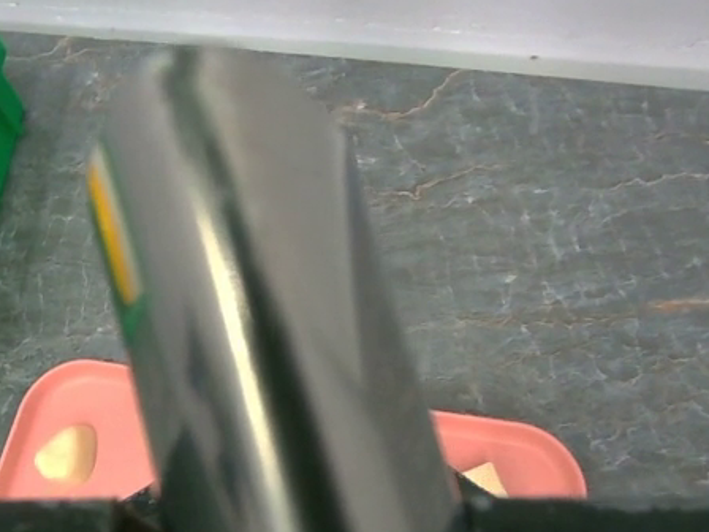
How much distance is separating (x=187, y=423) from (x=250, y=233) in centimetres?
2.6

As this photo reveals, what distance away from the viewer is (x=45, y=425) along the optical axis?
33.7 cm

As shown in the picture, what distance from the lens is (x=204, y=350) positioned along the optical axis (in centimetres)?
7.7

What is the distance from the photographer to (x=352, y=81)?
45.0 centimetres

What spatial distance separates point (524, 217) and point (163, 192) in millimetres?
332

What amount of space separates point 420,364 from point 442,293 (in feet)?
0.153

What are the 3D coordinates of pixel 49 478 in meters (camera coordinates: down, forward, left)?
(0.112, 0.312, 0.161)

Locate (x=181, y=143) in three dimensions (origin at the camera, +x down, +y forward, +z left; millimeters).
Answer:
(-18, 89, 25)

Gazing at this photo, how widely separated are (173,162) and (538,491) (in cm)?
28.4

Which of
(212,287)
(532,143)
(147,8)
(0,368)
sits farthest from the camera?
(147,8)

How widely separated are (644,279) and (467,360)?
117mm

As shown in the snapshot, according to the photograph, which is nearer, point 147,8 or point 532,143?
point 532,143

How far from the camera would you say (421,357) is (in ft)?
1.156

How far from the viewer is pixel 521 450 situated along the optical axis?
1.052ft

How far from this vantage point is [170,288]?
0.268 feet

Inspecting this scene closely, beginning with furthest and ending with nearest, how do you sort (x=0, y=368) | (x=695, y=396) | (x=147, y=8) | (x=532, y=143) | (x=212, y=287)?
(x=147, y=8) → (x=532, y=143) → (x=0, y=368) → (x=695, y=396) → (x=212, y=287)

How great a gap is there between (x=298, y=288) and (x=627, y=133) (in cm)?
39.5

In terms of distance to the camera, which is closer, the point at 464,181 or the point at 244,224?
the point at 244,224

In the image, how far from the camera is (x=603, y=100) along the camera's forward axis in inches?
16.95

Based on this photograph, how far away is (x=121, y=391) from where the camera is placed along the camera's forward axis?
13.55 inches

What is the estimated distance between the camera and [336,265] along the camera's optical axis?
0.086 m

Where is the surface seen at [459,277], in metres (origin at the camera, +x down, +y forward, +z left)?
(0.007, 0.374, -0.063)
